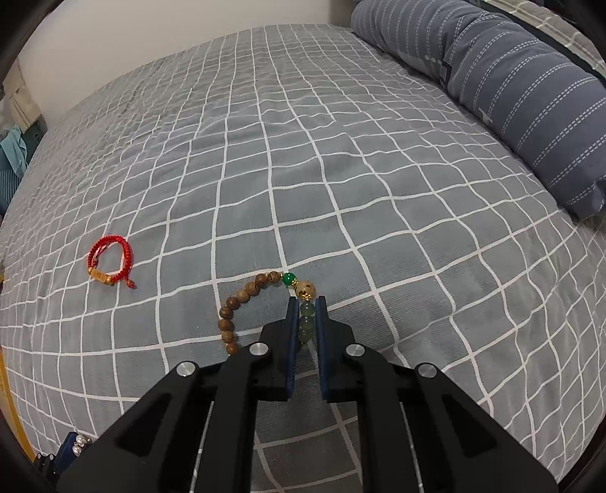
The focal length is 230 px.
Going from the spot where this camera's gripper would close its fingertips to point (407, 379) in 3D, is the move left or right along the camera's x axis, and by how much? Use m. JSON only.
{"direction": "right", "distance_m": 0.031}

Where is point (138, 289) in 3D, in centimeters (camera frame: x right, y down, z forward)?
(-13.5, 3.4, 14.5)

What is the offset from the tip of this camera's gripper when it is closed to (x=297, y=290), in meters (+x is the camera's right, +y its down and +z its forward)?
(-0.008, -0.009, 0.015)

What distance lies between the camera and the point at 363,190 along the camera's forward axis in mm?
195

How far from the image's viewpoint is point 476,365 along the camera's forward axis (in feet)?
0.370

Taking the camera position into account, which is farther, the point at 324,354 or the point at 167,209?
the point at 167,209

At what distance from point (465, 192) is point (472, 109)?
0.919 ft

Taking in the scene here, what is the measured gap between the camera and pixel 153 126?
315 mm

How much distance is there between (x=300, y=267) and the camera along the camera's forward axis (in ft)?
0.514

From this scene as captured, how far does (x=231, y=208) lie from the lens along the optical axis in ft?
0.615

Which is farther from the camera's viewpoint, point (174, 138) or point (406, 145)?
point (174, 138)

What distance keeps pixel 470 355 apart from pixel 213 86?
1.961ft

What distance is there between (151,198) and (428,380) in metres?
0.272

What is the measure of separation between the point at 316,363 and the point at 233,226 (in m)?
0.118

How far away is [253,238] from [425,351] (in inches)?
5.64

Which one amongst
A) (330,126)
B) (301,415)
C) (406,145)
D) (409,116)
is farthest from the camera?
(409,116)

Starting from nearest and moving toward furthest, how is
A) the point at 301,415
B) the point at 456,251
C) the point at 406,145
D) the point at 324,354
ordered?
the point at 324,354 < the point at 301,415 < the point at 456,251 < the point at 406,145

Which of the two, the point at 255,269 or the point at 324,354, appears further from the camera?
the point at 255,269

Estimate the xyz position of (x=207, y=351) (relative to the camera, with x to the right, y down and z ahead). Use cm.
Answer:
(-6.4, 6.5, 12.5)

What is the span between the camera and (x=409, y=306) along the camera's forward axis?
5.37 inches

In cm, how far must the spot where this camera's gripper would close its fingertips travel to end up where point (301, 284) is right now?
2.3

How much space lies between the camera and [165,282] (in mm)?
149

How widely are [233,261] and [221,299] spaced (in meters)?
0.028

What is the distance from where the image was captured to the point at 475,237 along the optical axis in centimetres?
15.8

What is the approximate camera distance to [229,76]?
420 millimetres

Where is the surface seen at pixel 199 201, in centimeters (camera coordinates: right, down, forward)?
(-10.1, -4.2, 19.6)

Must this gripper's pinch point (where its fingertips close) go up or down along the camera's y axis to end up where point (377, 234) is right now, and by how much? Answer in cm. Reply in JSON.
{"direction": "up", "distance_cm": 4.5}
